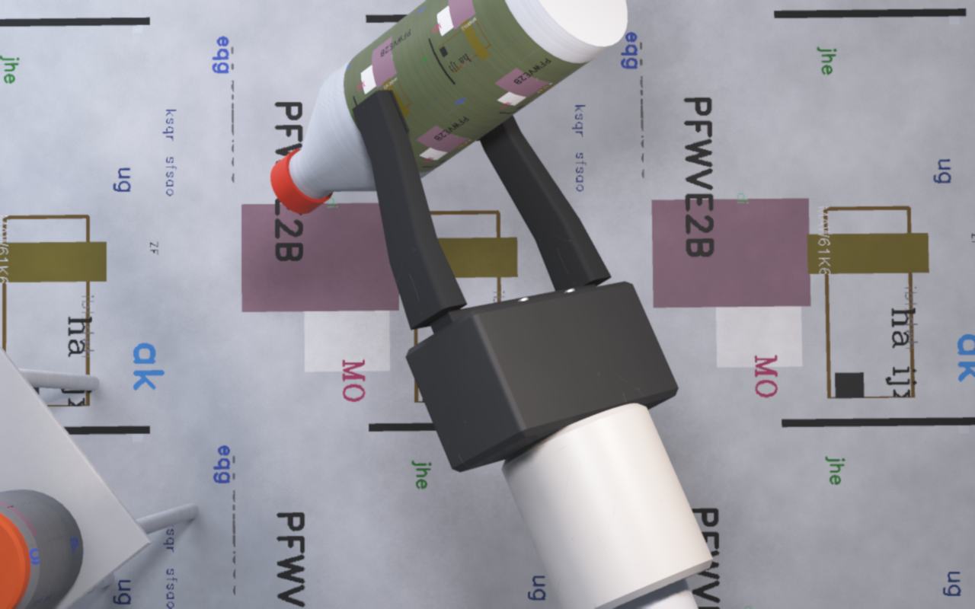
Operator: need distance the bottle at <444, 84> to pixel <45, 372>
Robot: 0.39 m
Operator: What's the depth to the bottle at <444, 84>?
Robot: 0.87 m
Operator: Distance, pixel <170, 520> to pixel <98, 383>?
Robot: 0.15 m
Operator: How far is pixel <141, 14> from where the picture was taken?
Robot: 1.30 m
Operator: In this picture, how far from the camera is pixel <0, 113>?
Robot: 1.30 m
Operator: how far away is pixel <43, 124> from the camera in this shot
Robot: 1.30 m
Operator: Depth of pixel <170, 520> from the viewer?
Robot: 1.17 m
